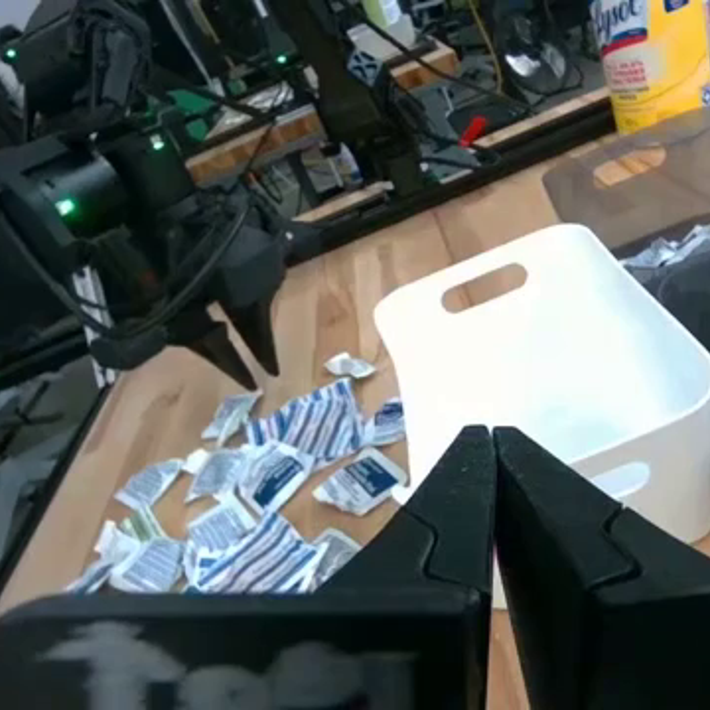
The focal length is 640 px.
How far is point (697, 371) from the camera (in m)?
0.26
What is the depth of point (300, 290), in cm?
69.1
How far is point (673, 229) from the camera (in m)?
0.51
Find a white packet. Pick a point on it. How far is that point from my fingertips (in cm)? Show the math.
Where the fingertips would meet: at (503, 460), depth ≈ 10.9 cm
White packet: at (355, 490), depth ≈ 38.6 cm
Ahead = object depth - fingertip depth = 38.6 - 10.9 = 27.7 cm
Right of the fingertips ≈ -6.2 cm
Down from the fingertips ≈ 6.5 cm
Straight-line distance = √(ahead² + right² + down²) = √(27.7² + (-6.2)² + 6.5²) = 29.1 cm
